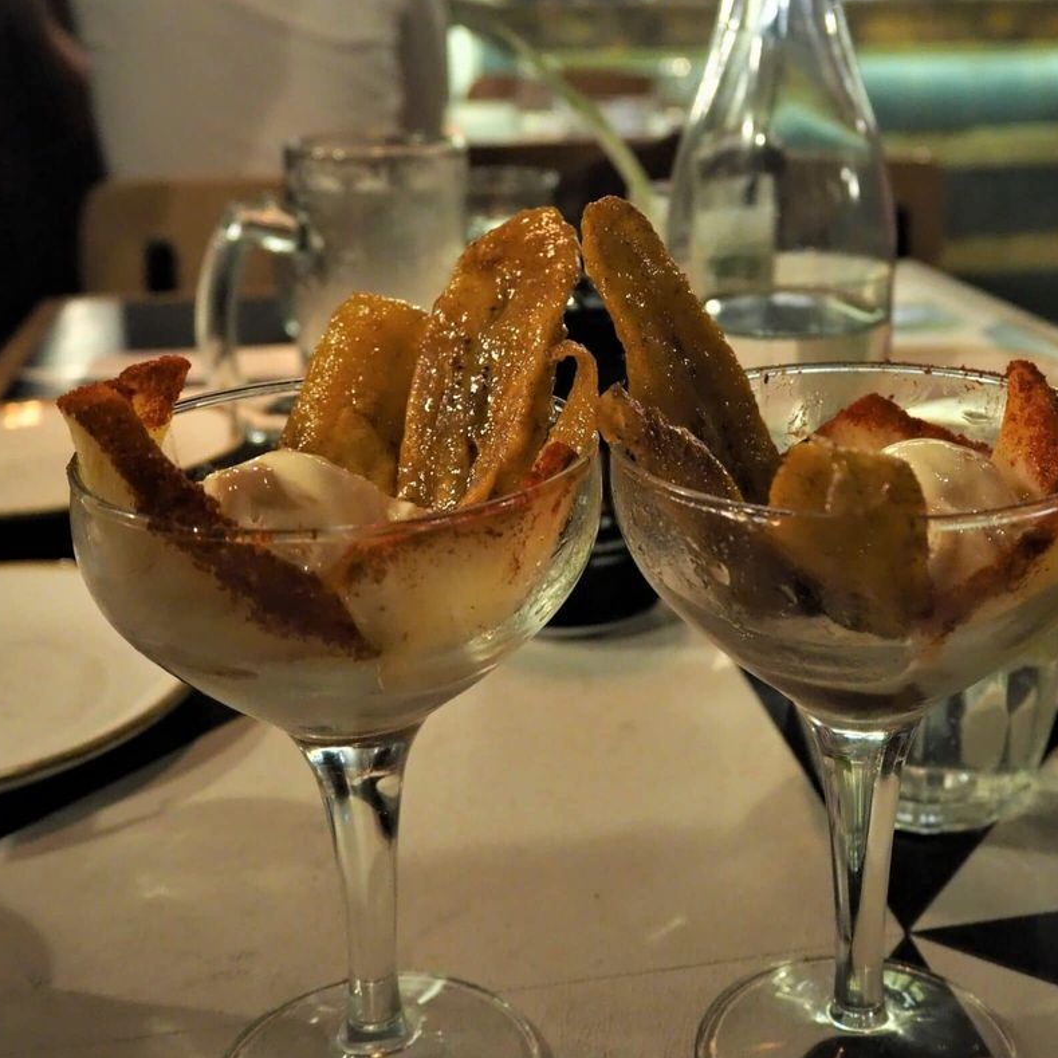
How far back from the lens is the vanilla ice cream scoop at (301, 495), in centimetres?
The camera is 38.4 cm from the vanilla ice cream scoop at (301, 495).
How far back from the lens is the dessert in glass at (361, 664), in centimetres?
The camera is 36.9 cm from the dessert in glass at (361, 664).
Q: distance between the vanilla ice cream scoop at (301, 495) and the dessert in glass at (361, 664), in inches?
Looks like 1.5 in.
